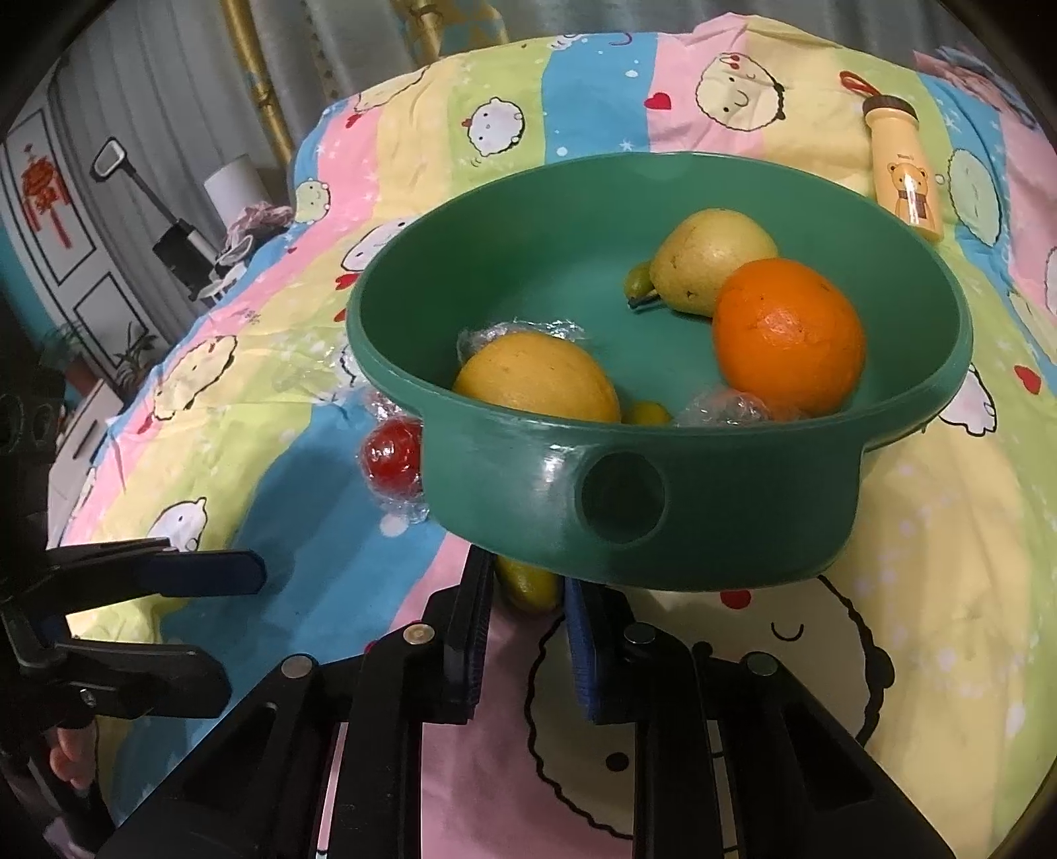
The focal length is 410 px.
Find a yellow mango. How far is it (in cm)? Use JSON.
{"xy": [535, 380], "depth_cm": 11.2}
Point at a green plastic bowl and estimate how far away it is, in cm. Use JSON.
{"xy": [759, 502], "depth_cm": 4.6}
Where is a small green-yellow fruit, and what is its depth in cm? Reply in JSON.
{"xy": [524, 585], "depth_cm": 10.9}
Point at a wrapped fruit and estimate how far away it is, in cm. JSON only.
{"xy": [733, 410], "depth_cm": 11.2}
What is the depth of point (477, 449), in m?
0.06
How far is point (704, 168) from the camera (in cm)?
15.7
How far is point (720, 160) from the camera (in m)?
0.15
